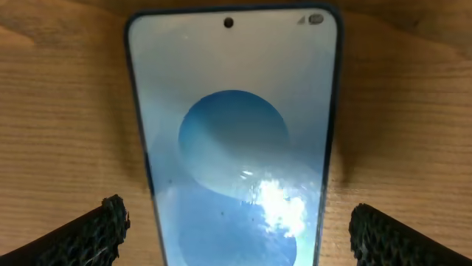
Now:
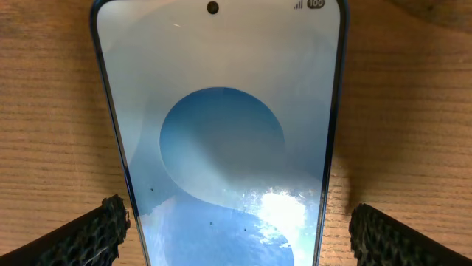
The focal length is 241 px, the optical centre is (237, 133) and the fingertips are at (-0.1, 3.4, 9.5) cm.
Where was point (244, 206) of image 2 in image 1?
[252, 197]
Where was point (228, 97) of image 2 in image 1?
[241, 98]
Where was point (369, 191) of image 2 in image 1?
[365, 185]
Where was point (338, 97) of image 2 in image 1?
[336, 101]
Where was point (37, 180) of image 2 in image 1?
[66, 173]
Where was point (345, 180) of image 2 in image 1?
[343, 175]
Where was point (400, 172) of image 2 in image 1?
[393, 168]
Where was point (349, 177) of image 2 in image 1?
[346, 172]
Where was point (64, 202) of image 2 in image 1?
[89, 193]
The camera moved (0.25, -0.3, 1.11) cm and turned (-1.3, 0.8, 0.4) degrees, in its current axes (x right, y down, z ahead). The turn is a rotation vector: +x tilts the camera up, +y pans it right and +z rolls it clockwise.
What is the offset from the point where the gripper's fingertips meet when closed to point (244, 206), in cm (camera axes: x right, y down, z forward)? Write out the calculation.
Same point in image 1: (252, 197)
Lens distortion: small
Corrected for the turn = (252, 197) rotated by (1.3, -0.8, -0.4) degrees = (249, 191)
Parallax in y = 191 − 206 = -15 px
Pixels from centre = 191 − 133 = 58 px
Depth = (focal length × move down − pixels from centre × move ahead) / parallax = (241 × (-0.3) − 58 × 1.11) / (-15) = (-72.3 − 64.38) / (-15) = -136.68 / (-15) = 9.1 cm
Right of the camera = (x − centre x) × depth / focal length = (244 − 237) × 9.1 / 241 = 0.3 cm
Down from the camera = (y − centre y) × depth / focal length = (206 − 133) × 9.1 / 241 = 2.8 cm
From the fingertips = (right, down, depth) − fingertips = (0.3, 2.8, 9.1) − (-0.1, 3.4, 9.5) = (0.4, -0.6, -0.4) cm
Between the fingers? yes
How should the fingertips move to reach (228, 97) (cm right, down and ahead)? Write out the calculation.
Same point in image 1: (241, 98)
Lens distortion: small
Corrected for the turn = (241, 98) rotated by (1.3, -0.8, -0.4) degrees = (237, 92)
Parallax in x = 237 − 228 = 9 px, too small to triangulate
Depth by eye ≈ 7.6 cm
Right of the camera = (x − centre x) × depth / focal length = (228 − 237) × 7.6 / 241 = -0.3 cm
Down from the camera = (y − centre y) × depth / focal length = (97 − 133) × 7.6 / 241 = -1.1 cm
From the fingertips = (right, down, depth) − fingertips = (-0.3, -1.1, 7.6) − (-0.1, 3.4, 9.5) = (-0.2, -4.5, -1.9) cm
Between the fingers? no
